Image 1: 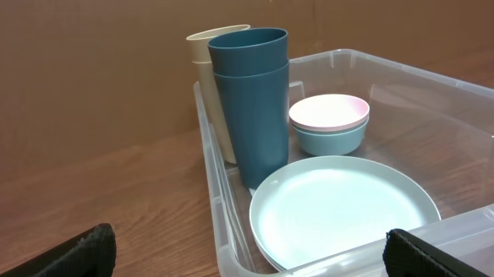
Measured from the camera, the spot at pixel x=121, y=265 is 12.4 inches away.
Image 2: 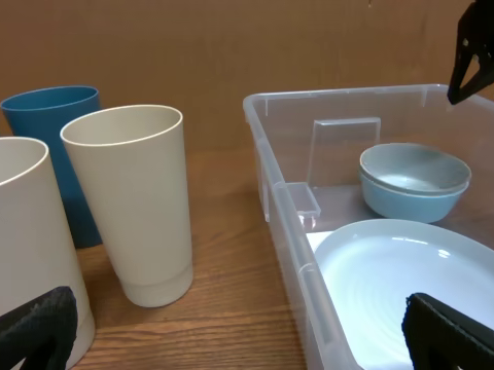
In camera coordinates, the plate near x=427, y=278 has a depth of 12.0 inches.
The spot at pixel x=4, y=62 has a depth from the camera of 20.1 inches.
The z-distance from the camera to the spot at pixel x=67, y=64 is 20.5 inches.
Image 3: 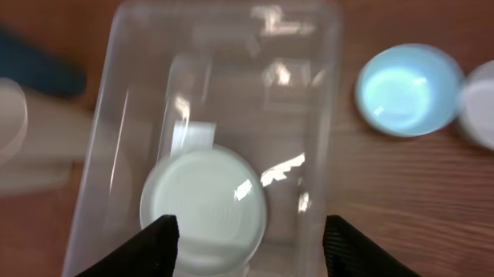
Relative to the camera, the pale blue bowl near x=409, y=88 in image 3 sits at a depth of 14.6 inches.
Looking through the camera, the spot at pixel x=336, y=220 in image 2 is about 16.3 inches away.
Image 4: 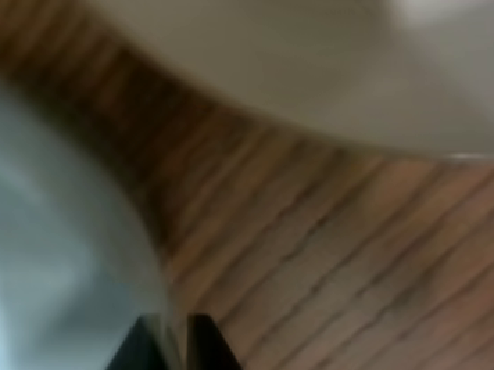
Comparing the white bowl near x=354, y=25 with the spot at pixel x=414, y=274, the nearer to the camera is the white bowl near x=354, y=25.
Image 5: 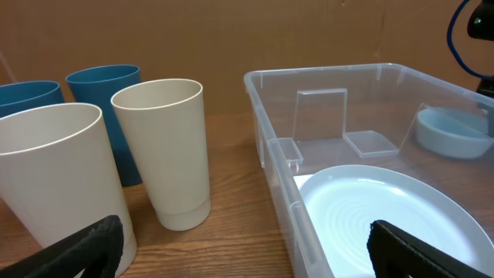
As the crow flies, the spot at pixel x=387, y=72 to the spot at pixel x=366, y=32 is 7.1 inches.
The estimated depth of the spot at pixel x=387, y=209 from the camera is 11.9 inches.
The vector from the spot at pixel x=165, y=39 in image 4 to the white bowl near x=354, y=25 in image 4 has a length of 1.6 inches.
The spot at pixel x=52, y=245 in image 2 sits 8.2 inches from the camera.
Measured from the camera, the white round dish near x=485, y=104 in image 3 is 13.8 inches away.
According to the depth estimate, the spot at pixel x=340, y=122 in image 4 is 4.2 inches from the camera.
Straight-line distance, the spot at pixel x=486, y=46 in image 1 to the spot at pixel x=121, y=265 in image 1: 41.9 inches.
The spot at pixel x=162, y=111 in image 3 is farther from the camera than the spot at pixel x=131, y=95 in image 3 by 3.1 inches.
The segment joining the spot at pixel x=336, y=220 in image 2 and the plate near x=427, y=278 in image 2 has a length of 5.1 inches.
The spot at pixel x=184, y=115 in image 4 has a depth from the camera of 4.0 inches.
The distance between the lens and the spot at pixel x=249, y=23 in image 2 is 20.7 inches.
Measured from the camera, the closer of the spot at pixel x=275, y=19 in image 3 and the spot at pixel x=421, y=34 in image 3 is the spot at pixel x=275, y=19 in image 3.
